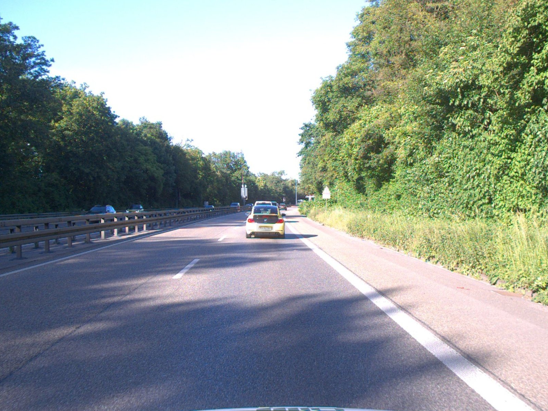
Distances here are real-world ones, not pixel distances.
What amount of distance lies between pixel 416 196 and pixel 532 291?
1710 cm

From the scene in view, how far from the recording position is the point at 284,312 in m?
7.80

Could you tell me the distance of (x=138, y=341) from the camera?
20.3 ft

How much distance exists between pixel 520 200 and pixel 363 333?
12.2 meters

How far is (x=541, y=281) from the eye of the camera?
9.62 meters

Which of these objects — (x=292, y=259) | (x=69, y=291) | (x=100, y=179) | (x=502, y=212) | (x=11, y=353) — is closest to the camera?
(x=11, y=353)

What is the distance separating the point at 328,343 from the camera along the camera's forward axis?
621 cm

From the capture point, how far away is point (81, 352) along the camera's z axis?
575 cm

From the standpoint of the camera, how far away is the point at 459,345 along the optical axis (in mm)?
6169

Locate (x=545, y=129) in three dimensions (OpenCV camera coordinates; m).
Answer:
(7.11, -1.89, 14.50)

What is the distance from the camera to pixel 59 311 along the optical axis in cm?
762

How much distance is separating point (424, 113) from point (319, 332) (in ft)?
66.0

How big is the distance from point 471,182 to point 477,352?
603 inches

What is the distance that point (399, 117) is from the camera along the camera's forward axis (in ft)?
108

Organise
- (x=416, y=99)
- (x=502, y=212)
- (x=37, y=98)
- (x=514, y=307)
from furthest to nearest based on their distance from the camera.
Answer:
(x=37, y=98) → (x=416, y=99) → (x=502, y=212) → (x=514, y=307)

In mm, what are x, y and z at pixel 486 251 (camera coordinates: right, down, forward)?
(4994, 1026, 13005)

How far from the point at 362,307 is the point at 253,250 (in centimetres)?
1027

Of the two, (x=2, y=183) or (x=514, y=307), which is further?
(x=2, y=183)

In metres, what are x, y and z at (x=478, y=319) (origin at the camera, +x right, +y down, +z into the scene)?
(2.80, 1.49, 7.58)

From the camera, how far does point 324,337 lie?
6428mm

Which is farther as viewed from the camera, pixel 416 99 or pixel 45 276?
pixel 416 99

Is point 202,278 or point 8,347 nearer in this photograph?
point 8,347

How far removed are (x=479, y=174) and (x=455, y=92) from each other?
302cm
